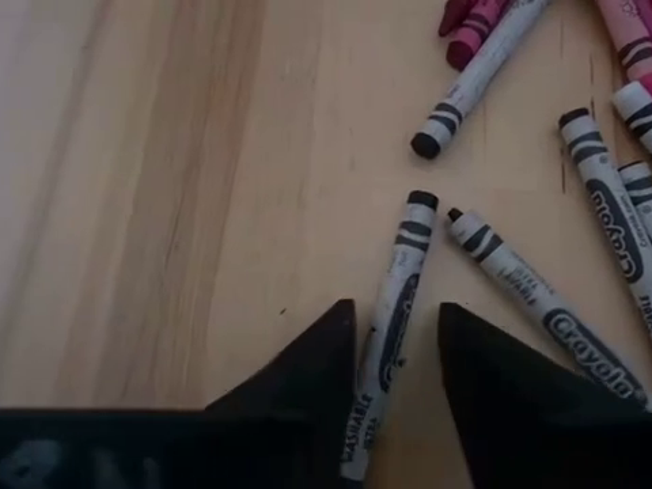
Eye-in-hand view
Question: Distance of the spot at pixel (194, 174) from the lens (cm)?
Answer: About 12.4 cm.

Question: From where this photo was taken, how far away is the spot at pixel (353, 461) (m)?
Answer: It's roughly 0.099 m from the lens.

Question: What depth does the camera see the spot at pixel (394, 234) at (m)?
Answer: 0.116 m or so.

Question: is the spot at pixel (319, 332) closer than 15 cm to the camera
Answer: yes

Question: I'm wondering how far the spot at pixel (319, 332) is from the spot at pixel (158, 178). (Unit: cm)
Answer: I get 6.9 cm.

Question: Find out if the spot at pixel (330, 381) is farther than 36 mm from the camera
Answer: yes

